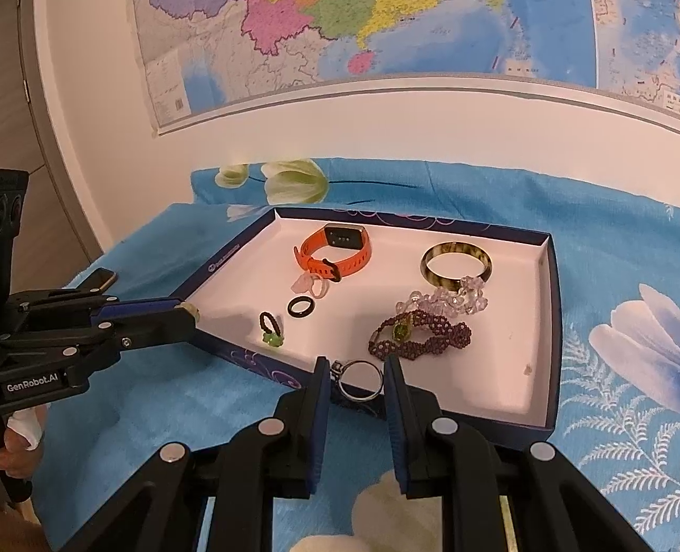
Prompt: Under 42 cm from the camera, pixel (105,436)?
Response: yes

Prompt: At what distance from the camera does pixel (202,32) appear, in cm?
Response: About 39.1 cm from the camera.

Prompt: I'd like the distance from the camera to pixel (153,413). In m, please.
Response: Around 0.199 m.

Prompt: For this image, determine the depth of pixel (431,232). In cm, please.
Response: 29.3 cm from the camera.

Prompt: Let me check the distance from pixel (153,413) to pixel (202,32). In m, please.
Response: Roughly 0.552 m.

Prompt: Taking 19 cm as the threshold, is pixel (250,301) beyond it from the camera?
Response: yes

